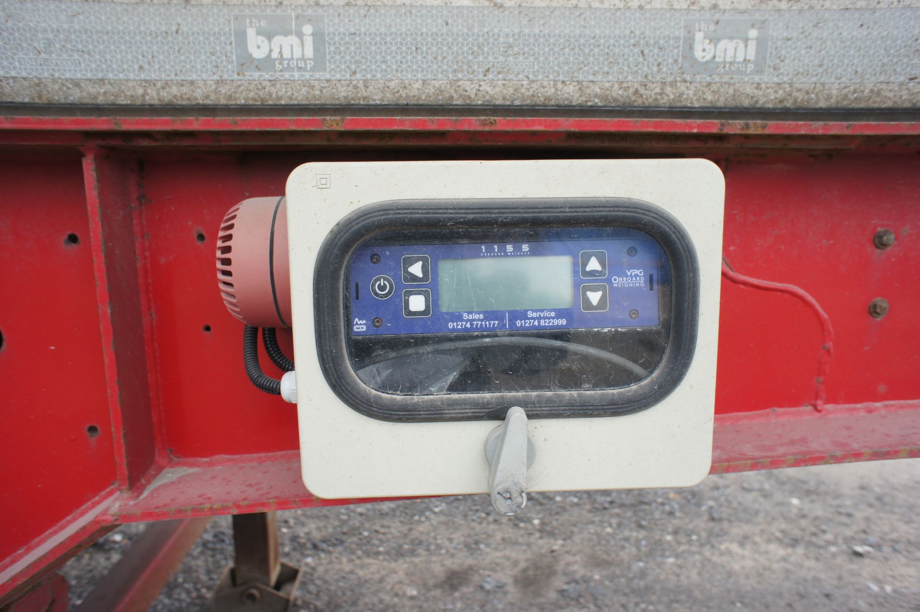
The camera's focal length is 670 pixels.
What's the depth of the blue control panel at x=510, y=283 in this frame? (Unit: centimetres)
39.0 centimetres
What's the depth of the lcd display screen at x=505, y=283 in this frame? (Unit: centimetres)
39.0 centimetres
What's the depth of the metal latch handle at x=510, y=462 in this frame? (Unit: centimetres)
36.2 centimetres
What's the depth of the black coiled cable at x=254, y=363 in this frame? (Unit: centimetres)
45.1 centimetres
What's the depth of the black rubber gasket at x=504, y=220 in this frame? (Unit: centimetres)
37.7 centimetres
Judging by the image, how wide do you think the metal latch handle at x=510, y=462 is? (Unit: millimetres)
26 millimetres
